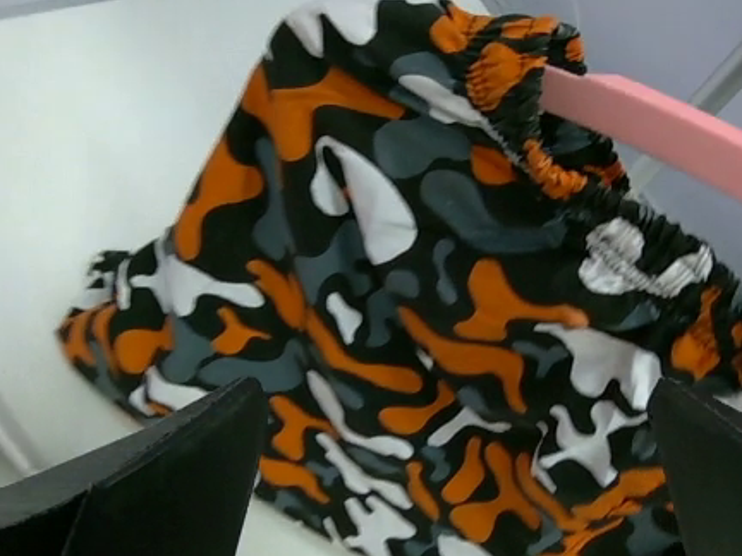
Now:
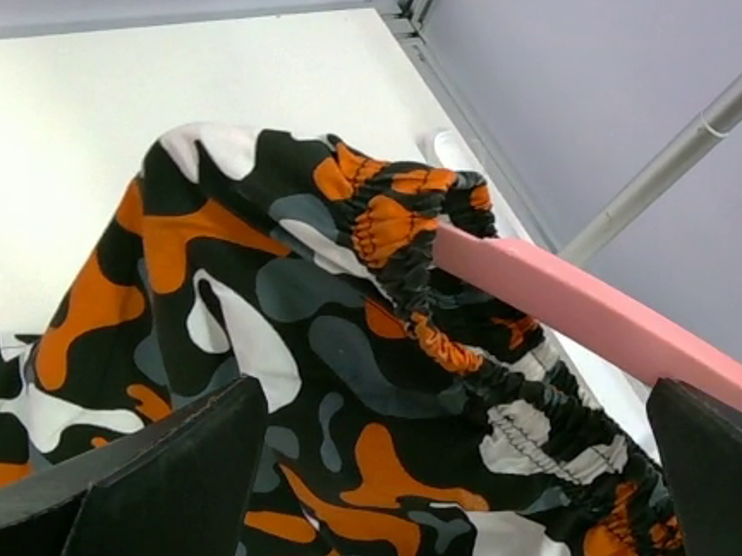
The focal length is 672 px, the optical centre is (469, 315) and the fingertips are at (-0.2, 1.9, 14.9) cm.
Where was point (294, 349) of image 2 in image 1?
[411, 201]
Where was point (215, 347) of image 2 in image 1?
[336, 209]
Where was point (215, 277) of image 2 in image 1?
[339, 140]
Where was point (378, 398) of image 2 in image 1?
[486, 240]
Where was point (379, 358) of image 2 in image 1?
[486, 203]
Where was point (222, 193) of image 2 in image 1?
[344, 61]
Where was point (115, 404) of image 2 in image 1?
[238, 277]
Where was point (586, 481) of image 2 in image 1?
[674, 293]
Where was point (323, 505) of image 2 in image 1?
[437, 341]
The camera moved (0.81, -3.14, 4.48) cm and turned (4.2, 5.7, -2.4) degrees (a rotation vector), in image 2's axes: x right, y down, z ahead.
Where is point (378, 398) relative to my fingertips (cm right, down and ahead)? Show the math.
Same point in image 1: (486, 240)
Lens distortion: small
With the camera's turn undone = (486, 240) rotated by (-4.2, -5.7, 2.4) degrees = (421, 289)
Shift in y = 289 − 398 = -109 px
Pixels from centre = 289 − 315 = -26 px
Depth = (focal length × move down − pixels from centre × move ahead) ÷ shift = (672 × (-3.14) − (-26) × 4.48) ÷ (-109) = (-2110.08 − (-116.48)) ÷ (-109) = -1993.6 ÷ (-109) = 18.3 cm
Right of the camera = (x − centre x) × depth ÷ focal length = (378 − 469) × 18.3 ÷ 672 = -2.5 cm
Down from the camera = (y − centre y) × depth ÷ focal length = (398 − 315) × 18.3 ÷ 672 = 2.3 cm
Offset = (right, down, depth) − fingertips = (-2.5, 2.3, 18.3) − (-0.2, 1.9, 14.9) = (-2.3, 0.4, 3.4) cm
Would closing now pinch that exact spot? no
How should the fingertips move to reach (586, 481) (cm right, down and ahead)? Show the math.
Same point in image 1: (674, 293)
Lens distortion: small
With the camera's turn undone = (674, 293) rotated by (-4.2, -5.7, 2.4) degrees = (603, 349)
Shift in y = 349 − 481 = -132 px
Pixels from centre = 349 − 315 = 34 px
Depth = (focal length × move down − pixels from centre × move ahead) ÷ shift = (672 × (-3.14) − 34 × 4.48) ÷ (-132) = (-2110.08 − 152.32) ÷ (-132) = -2262.4 ÷ (-132) = 17.1 cm
Right of the camera = (x − centre x) × depth ÷ focal length = (586 − 469) × 17.1 ÷ 672 = 3.0 cm
Down from the camera = (y − centre y) × depth ÷ focal length = (481 − 315) × 17.1 ÷ 672 = 4.2 cm
Offset = (right, down, depth) − fingertips = (3.0, 4.2, 17.1) − (-0.2, 1.9, 14.9) = (3.2, 2.3, 2.2) cm
Would closing now pinch that exact spot? no
